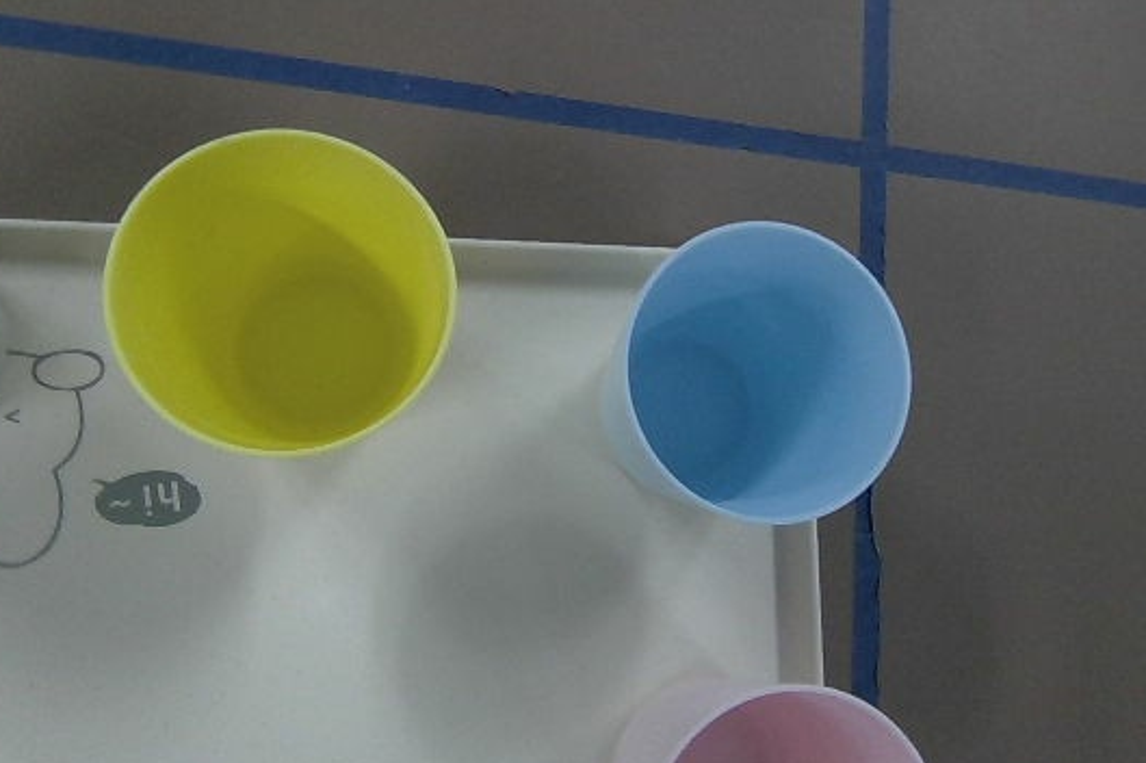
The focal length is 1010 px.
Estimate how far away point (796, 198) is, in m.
0.354
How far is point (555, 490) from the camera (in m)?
0.319
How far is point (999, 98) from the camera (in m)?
0.378
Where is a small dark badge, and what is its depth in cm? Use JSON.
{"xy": [148, 499], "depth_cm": 29.4}
